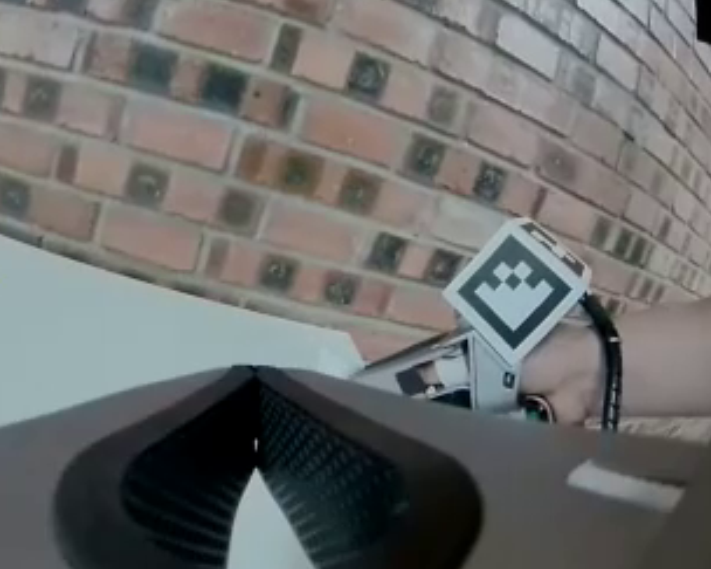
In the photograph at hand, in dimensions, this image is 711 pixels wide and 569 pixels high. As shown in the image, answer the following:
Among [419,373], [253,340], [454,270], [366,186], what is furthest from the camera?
[454,270]

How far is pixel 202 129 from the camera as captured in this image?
30.1 cm

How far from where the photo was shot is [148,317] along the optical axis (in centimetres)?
30.0

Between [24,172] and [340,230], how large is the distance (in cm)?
36.4

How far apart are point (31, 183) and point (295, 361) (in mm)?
344

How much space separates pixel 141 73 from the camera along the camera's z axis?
0.254 m

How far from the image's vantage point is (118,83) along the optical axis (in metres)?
0.250

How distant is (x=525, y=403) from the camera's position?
0.235m

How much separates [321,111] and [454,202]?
198 millimetres

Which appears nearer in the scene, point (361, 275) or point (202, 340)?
point (202, 340)

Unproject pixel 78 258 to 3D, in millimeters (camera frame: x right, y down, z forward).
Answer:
(-304, -15, 314)

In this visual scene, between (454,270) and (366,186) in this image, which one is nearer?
(366,186)

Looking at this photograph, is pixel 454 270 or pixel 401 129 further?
pixel 454 270

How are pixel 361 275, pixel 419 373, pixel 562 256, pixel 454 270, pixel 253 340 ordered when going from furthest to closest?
1. pixel 454 270
2. pixel 361 275
3. pixel 253 340
4. pixel 419 373
5. pixel 562 256

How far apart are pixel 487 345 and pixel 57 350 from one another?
301 millimetres

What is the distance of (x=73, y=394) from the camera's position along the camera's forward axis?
19.1 cm

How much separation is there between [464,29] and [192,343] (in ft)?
1.448

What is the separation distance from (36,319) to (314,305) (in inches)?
11.72

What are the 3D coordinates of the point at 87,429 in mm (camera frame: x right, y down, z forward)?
(-52, 34, 60)

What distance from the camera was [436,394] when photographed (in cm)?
26.6

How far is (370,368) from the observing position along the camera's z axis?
0.990ft

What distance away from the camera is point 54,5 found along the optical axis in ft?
0.615

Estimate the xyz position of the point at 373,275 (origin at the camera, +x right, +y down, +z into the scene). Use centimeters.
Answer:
(2.1, -1.1, 43.8)
